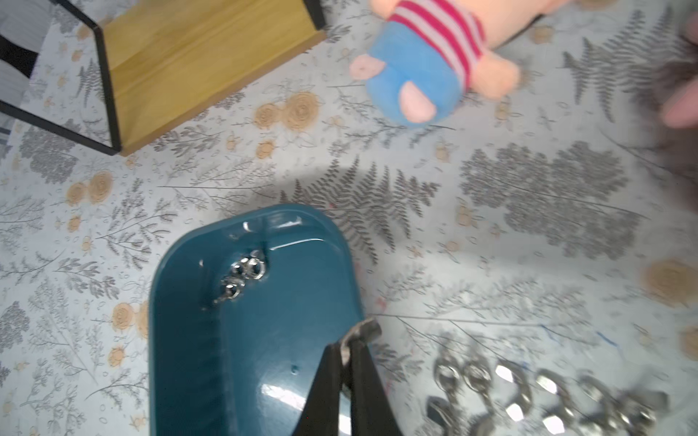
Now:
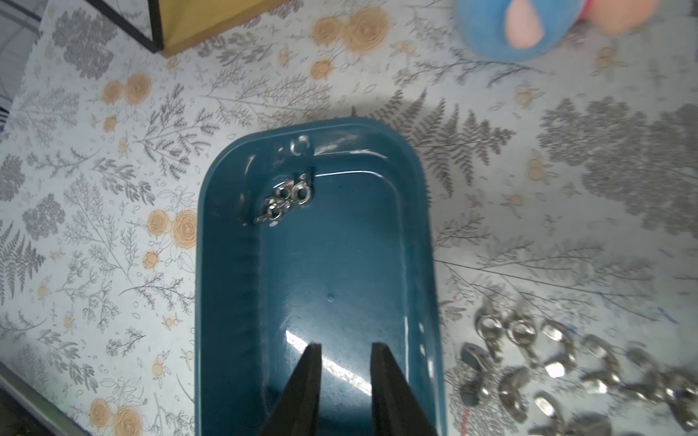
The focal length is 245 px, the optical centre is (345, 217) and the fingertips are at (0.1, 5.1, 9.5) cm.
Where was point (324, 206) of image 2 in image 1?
[278, 278]
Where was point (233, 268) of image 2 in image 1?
[193, 356]
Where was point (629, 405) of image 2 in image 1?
out of view
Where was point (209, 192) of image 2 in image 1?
[159, 289]
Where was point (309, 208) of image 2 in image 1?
[266, 281]
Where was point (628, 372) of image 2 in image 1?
[584, 402]
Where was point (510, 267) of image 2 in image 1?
[458, 312]
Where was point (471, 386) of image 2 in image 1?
out of view
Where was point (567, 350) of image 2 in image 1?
[520, 390]
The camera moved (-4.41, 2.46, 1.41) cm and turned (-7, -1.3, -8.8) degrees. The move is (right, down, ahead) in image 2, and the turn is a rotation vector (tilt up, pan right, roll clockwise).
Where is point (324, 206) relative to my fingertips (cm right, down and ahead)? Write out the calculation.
Match in image 1: (278, 278)
Lens distortion: small
With the camera's turn undone = (278, 278) rotated by (7, 1.3, 8.8) degrees = (279, 237)
Disparity in x = 279 - 324 = -45 px
Pixels from centre = 279 - 345 = -66 px
Depth = (focal length * move right - pixels from centre * move ahead) / disparity = (245 * (-4.41) - (-66) * 1.41) / (-45) = (-1080.45 - (-93.06)) / (-45) = -987.39 / (-45) = 21.9 cm
Right of the camera = (x - centre x) * depth / focal length = (324 - 345) * 21.9 / 245 = -1.9 cm
Down from the camera = (y - centre y) * depth / focal length = (206 - 217) * 21.9 / 245 = -1.0 cm
Offset = (right, down, depth) - fingertips = (-1.9, -1.0, 21.9) - (0.1, 5.1, 9.5) = (-2.0, -6.1, 12.4) cm
Between the fingers? no
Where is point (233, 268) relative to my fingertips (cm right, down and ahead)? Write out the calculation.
Match in image 1: (193, 356)
Lens distortion: small
With the camera's turn undone = (193, 356) rotated by (7, 1.3, 8.8) degrees = (192, 295)
Disparity in x = 192 - 233 = -41 px
Pixels from centre = 192 - 345 = -153 px
Depth = (focal length * move right - pixels from centre * move ahead) / disparity = (245 * (-4.41) - (-153) * 1.41) / (-41) = (-1080.45 - (-215.73)) / (-41) = -864.72 / (-41) = 21.1 cm
Right of the camera ≈ -9.6 cm
Down from the camera ≈ 4.0 cm
Offset = (right, down, depth) - fingertips = (-9.6, 4.0, 21.1) - (0.1, 5.1, 9.5) = (-9.7, -1.1, 11.6) cm
Between the fingers? no
